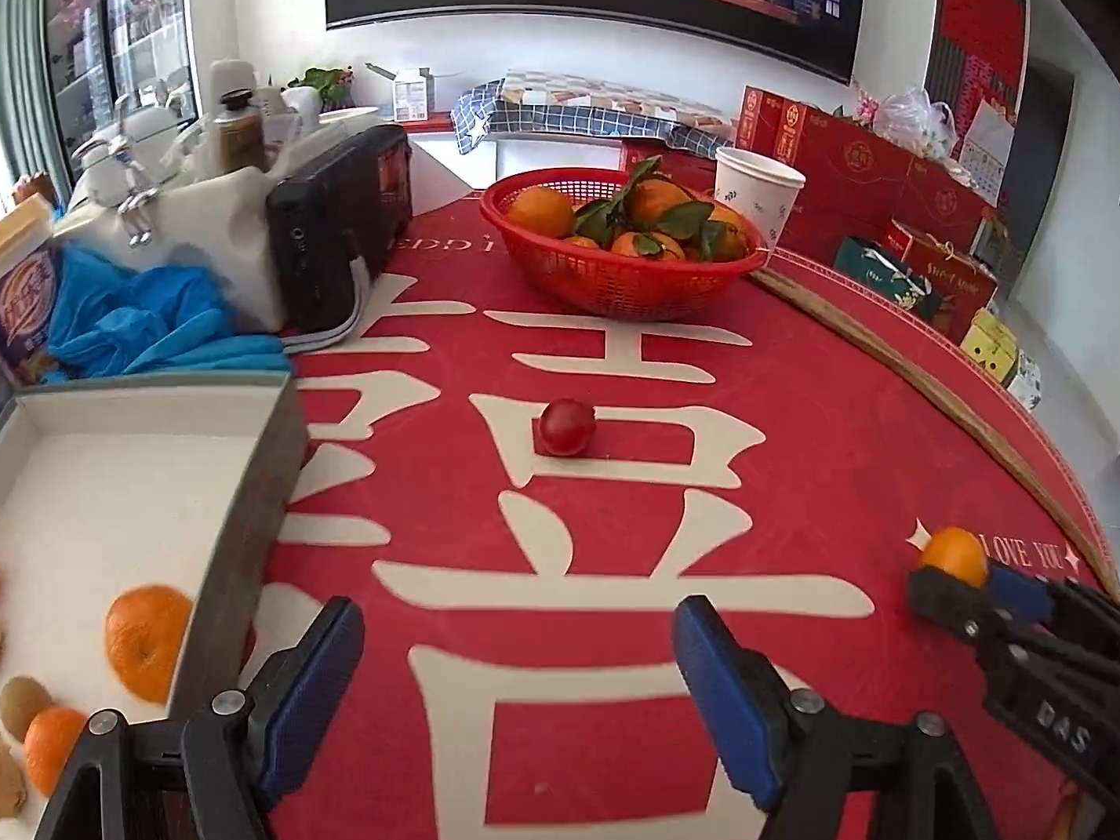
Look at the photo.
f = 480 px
What does the cherry tomato at <565, 425> measure across (inches)? Number only. 0.8
What's the distance from my viewpoint to the cherry tomato at <565, 425> (inches)? Number only. 6.9
what is distance of the tray at <177, 474> to the camera
(Unit: inches) Number only. 6.7
